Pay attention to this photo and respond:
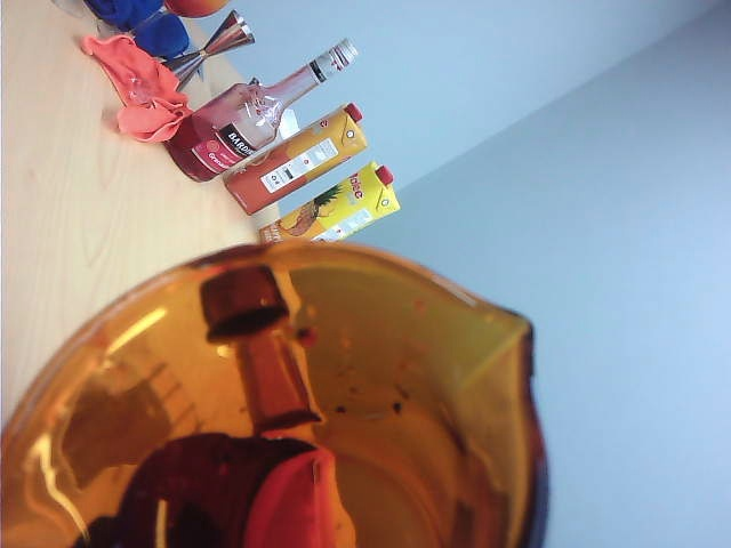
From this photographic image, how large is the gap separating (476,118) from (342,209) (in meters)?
1.751

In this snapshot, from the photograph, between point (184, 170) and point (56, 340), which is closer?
point (56, 340)

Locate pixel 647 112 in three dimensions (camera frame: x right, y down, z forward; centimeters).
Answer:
(114.8, -66.8, 218.1)

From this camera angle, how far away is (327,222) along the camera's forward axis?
825mm

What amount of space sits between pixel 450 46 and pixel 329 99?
0.517 m

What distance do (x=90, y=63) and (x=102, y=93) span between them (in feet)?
0.156

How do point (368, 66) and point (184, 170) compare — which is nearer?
point (184, 170)

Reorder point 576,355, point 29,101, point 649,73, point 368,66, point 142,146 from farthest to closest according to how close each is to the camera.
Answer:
1. point 649,73
2. point 368,66
3. point 576,355
4. point 142,146
5. point 29,101

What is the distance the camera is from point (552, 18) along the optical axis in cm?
208.4

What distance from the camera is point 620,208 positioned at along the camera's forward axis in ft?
6.538

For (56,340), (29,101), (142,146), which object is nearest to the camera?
(56,340)

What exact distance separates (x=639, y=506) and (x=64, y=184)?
1584 mm

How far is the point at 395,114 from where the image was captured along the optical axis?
2.216 metres

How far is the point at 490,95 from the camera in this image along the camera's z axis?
2298mm

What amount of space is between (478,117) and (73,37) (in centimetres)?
196.3

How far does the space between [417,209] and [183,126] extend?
1813 millimetres

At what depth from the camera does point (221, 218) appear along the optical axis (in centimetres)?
77.7

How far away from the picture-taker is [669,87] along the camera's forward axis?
2193 mm

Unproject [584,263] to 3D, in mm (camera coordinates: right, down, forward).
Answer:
(785, -34, 1930)

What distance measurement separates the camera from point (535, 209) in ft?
7.122

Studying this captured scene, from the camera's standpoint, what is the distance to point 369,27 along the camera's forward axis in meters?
1.874

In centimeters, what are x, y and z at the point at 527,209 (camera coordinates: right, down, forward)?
(65.2, -26.5, 218.9)

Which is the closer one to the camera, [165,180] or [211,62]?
[165,180]
